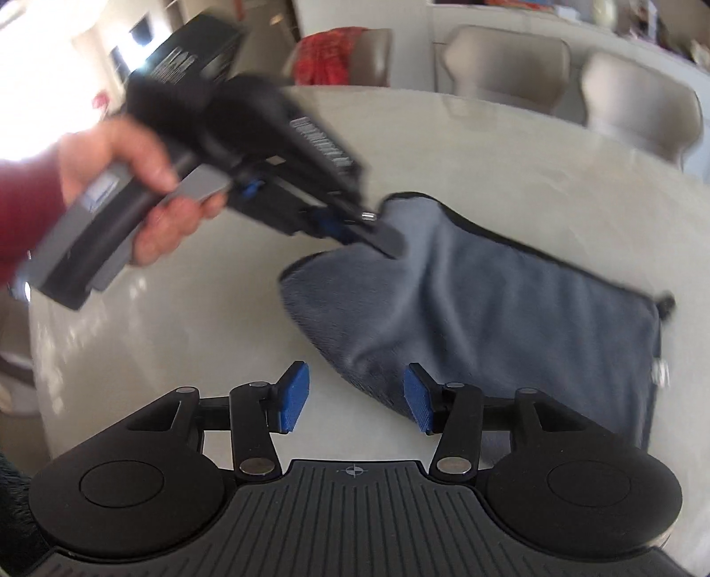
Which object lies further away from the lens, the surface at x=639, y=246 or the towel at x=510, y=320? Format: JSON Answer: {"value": "surface at x=639, y=246"}
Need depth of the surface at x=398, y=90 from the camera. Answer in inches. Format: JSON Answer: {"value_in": 25.3}
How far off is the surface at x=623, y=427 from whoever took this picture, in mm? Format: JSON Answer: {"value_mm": 146}
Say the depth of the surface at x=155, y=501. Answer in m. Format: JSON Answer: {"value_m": 0.041}
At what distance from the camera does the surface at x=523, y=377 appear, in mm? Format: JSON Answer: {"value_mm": 184}
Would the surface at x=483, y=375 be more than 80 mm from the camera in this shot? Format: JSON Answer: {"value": true}
